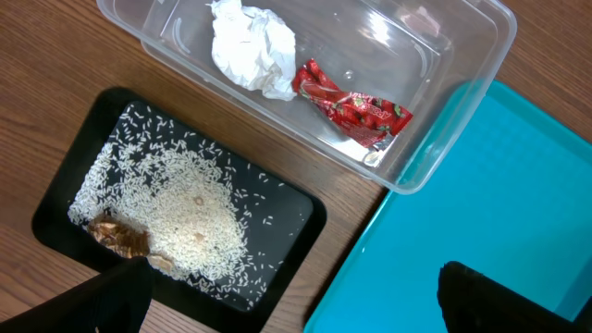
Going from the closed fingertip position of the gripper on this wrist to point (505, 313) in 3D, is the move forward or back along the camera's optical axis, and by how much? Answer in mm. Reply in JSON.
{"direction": "back", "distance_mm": 29}

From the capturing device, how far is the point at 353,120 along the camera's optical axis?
31.1 centimetres

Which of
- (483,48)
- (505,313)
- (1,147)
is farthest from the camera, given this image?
(1,147)

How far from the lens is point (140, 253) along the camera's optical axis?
1.138 feet

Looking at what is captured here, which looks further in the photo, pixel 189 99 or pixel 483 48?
pixel 189 99

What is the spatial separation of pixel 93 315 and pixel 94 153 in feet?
1.084

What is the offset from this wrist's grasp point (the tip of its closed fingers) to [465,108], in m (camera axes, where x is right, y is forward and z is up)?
(0.151, 0.171, 0.086)

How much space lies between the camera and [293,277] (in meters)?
0.372

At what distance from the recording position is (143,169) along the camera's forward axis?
345 mm

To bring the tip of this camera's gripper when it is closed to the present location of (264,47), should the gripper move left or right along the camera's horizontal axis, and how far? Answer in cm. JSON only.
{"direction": "left", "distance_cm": 3.3}

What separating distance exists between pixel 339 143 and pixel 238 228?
0.157 meters

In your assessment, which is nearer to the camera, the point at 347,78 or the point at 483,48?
the point at 483,48

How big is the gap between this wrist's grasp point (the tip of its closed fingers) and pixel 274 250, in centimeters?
28.0

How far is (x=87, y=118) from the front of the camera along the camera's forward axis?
0.333m

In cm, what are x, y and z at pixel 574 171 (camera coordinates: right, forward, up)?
(35.5, 38.0, -0.5)

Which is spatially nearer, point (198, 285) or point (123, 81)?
point (123, 81)

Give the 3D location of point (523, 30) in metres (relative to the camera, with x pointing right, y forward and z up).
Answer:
(0.276, 0.364, 0.167)

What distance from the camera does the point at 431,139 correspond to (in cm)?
35.6

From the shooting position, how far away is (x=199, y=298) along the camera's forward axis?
14.32 inches

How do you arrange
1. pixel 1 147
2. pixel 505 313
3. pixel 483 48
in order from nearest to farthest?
pixel 505 313, pixel 483 48, pixel 1 147

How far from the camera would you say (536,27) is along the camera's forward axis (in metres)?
0.364

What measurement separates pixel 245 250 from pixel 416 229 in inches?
8.38

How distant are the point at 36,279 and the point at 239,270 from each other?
0.781 ft

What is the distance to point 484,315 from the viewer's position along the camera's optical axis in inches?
2.94

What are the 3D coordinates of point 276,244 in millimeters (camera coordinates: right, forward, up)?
(-26, 365, -94)

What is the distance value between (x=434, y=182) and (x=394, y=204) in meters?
0.057

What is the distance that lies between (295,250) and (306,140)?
13.4 cm
